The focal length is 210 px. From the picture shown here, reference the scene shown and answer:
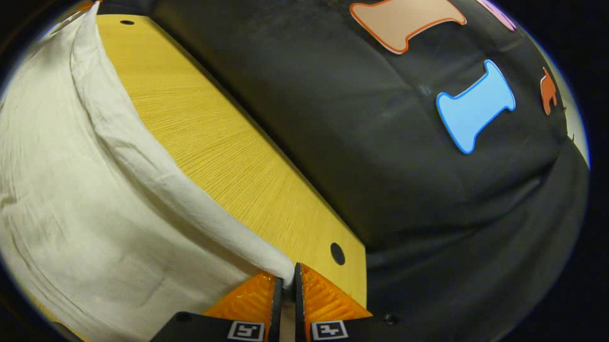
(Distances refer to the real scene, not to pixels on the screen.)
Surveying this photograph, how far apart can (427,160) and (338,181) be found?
213 millimetres

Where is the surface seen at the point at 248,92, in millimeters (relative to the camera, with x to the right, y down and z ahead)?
(-115, -192, 391)

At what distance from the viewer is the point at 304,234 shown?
0.332 metres

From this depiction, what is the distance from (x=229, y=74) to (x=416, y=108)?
15.70 inches

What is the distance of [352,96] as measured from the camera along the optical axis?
354 mm

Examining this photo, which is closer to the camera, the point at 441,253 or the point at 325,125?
the point at 325,125

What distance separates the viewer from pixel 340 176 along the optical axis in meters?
0.450

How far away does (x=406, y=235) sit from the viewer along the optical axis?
0.519m

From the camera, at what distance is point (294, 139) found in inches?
16.82

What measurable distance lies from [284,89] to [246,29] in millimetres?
190

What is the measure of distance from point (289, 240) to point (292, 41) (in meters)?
0.407

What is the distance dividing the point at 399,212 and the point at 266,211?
35.8cm

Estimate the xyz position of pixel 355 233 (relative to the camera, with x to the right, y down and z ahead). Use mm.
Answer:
(150, 201, 541)

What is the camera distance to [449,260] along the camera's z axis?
1.690 ft

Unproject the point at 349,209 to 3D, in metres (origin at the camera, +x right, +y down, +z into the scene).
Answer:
(0.114, 0.110, 0.496)

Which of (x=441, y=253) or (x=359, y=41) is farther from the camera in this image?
(x=441, y=253)

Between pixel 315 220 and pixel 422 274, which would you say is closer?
pixel 315 220

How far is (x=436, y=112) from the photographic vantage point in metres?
0.338

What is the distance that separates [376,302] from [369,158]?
1.922 feet

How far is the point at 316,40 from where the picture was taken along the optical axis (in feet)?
1.019

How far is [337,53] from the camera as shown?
31.8 centimetres
